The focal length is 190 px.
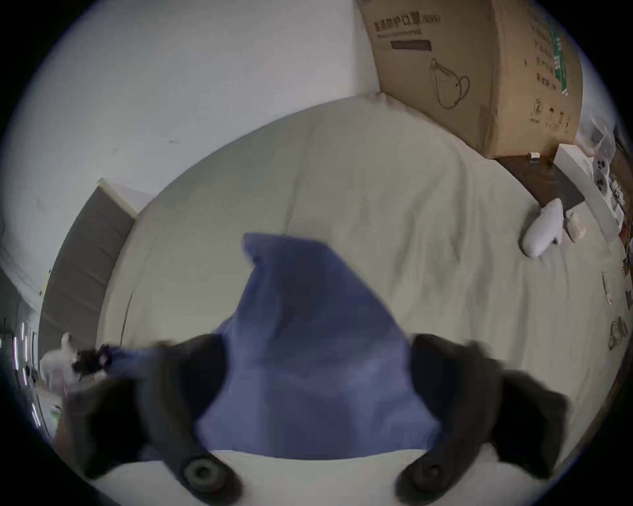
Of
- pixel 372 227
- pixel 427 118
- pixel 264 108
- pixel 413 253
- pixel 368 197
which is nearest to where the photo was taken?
pixel 413 253

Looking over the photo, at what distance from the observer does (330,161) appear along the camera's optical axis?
32.8 centimetres

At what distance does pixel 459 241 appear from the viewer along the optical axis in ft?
0.580

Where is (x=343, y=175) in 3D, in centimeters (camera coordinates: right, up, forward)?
(4.5, 12.9, 29.2)

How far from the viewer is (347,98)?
1.823 ft

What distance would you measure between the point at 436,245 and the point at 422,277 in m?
0.045

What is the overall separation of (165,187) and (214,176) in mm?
552

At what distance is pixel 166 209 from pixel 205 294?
52.3 cm

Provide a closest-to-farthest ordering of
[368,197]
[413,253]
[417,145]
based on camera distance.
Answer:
1. [413,253]
2. [368,197]
3. [417,145]

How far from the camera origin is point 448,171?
0.766 ft

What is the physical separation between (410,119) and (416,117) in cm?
2.4

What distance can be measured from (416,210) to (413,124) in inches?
11.57

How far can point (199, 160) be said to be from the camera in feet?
2.314

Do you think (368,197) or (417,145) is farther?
(417,145)

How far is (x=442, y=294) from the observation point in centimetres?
15.8

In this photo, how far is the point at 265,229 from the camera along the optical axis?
0.923 ft

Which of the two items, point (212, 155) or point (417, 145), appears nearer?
point (417, 145)

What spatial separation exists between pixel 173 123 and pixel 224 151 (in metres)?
0.321

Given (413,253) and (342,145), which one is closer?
(413,253)

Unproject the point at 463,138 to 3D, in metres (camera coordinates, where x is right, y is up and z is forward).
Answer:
(0.319, 0.250, 0.272)

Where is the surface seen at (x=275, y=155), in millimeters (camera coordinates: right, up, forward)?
(-101, 241, 415)

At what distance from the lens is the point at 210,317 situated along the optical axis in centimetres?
22.9

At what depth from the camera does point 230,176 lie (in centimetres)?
44.1
